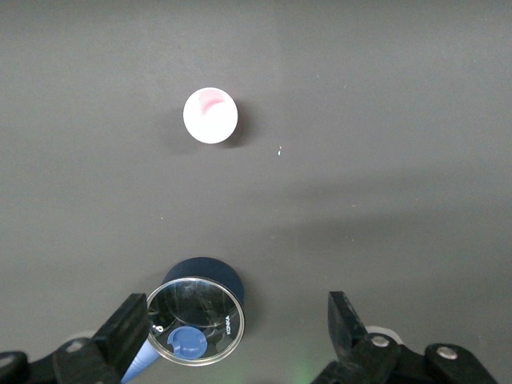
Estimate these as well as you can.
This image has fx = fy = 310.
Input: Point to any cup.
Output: (x=210, y=116)
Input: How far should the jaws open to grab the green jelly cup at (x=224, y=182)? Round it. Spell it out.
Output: Not visible.
